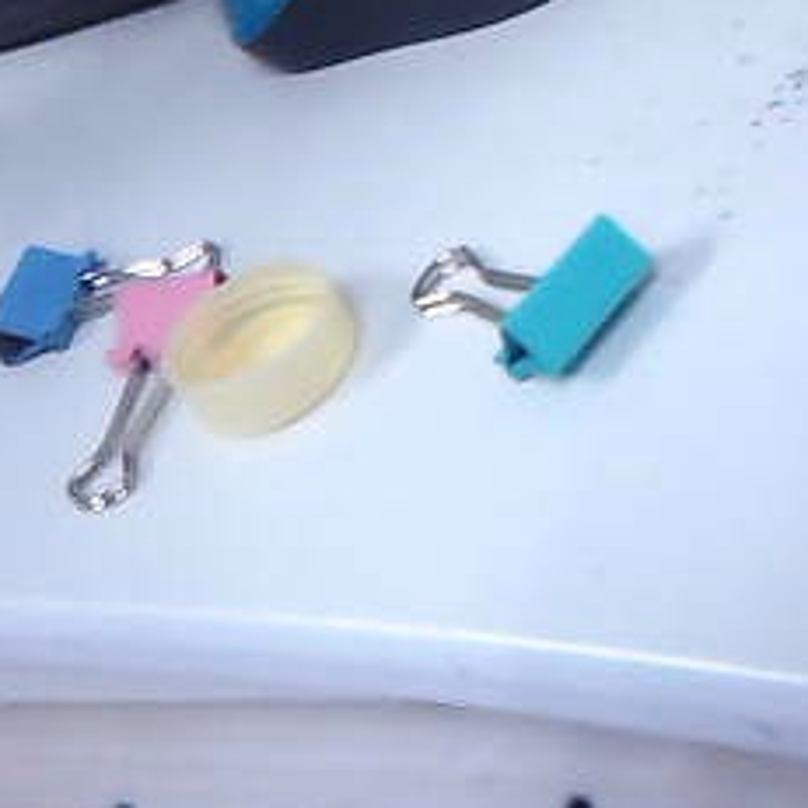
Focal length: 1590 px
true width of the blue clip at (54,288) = 2 cm
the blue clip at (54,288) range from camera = 33 cm
